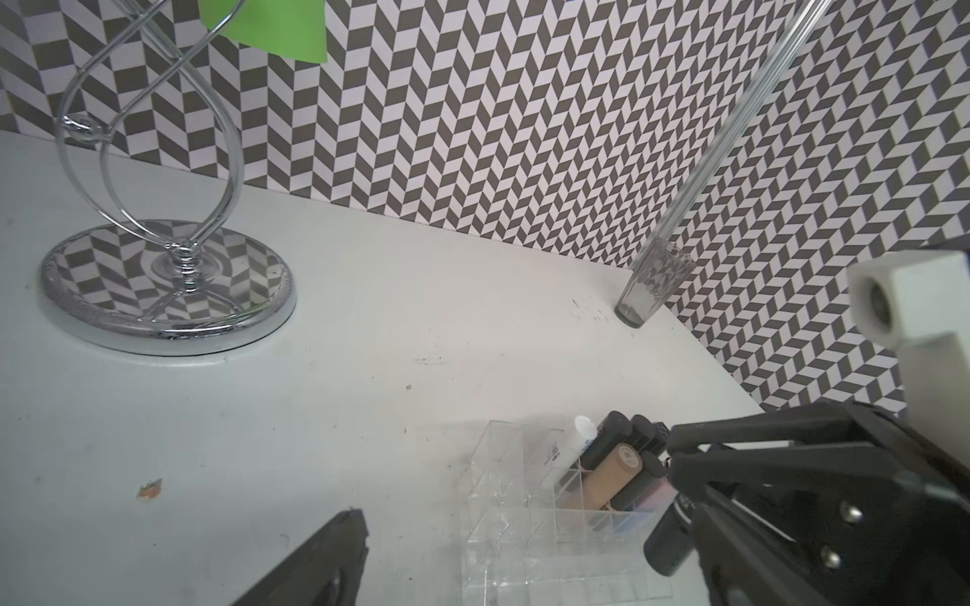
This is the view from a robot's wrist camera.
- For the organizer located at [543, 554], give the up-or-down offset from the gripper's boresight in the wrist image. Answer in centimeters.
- 18.1 cm down
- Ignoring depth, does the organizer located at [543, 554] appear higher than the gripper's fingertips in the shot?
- No
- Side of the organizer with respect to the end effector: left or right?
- Right
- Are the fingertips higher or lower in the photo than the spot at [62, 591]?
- Higher
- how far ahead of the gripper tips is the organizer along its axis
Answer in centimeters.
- 9.9 cm
